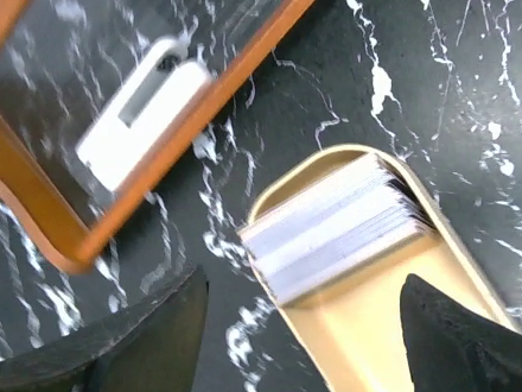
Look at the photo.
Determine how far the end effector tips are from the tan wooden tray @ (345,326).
~15.5 centimeters
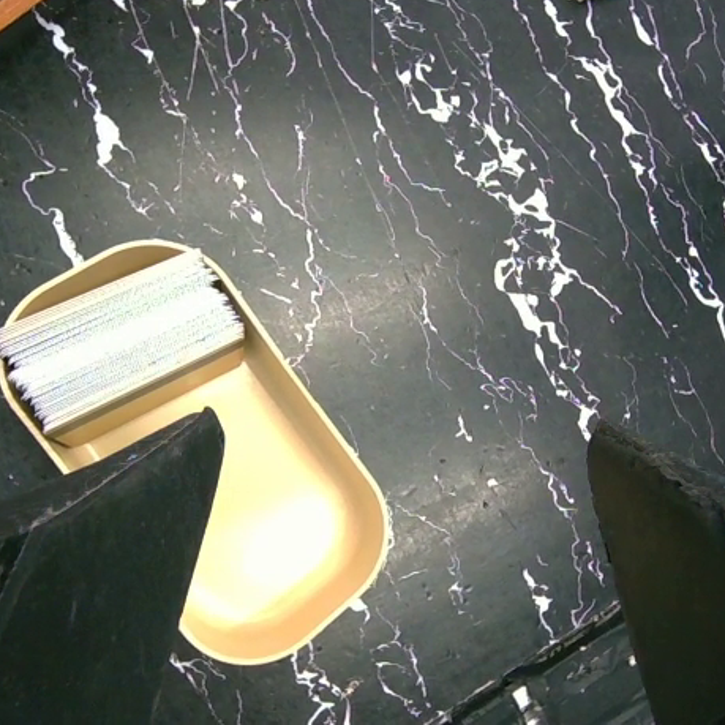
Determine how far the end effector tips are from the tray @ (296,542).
~18.5 centimeters
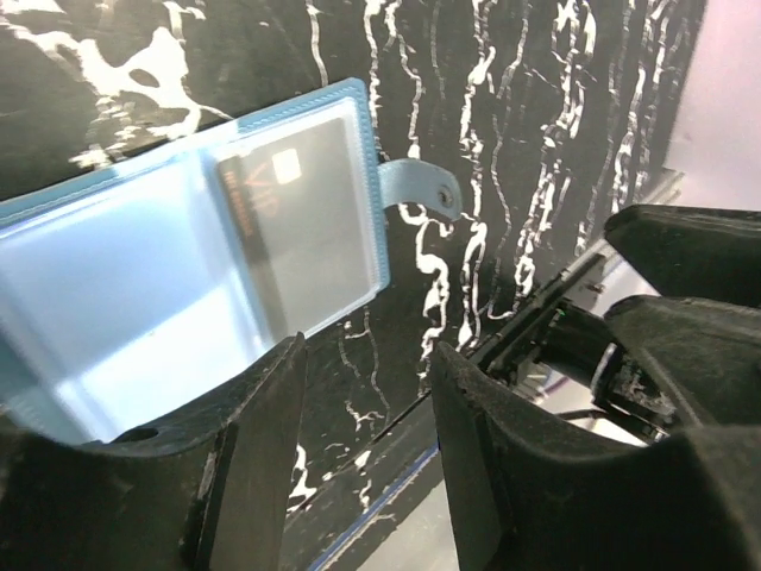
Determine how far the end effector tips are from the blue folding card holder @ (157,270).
~7.4 centimeters
